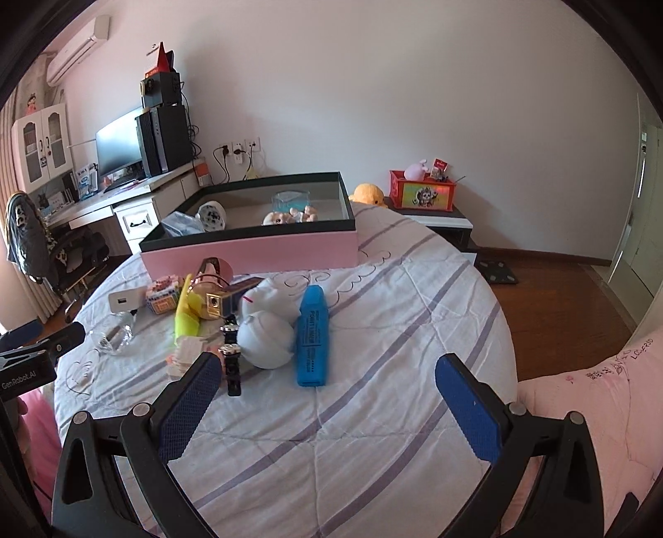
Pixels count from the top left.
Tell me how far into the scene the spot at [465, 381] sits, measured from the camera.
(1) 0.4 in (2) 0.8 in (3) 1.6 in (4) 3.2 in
(4) 3.2 in
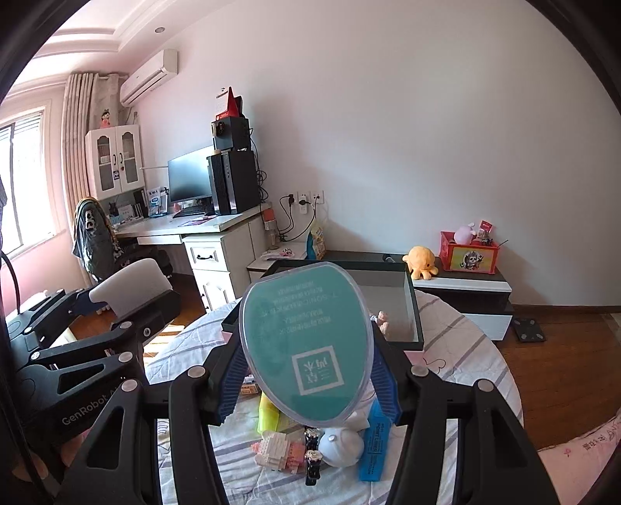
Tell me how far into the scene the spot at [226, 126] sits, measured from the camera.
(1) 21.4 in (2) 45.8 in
(2) 45.8 in
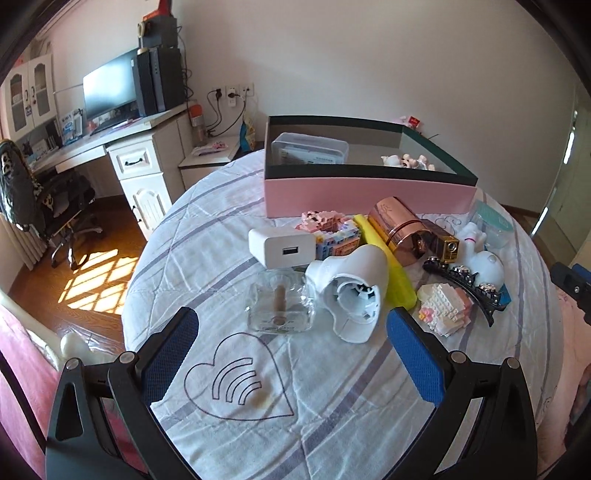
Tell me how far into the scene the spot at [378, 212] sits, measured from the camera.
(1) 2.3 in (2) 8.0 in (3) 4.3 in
(2) 8.0 in
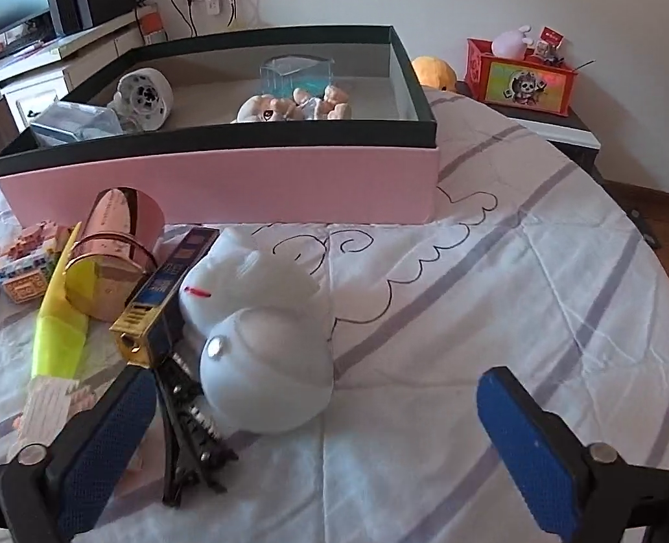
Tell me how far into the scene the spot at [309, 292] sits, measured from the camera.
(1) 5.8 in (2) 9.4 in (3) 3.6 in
(1) 5.8 in
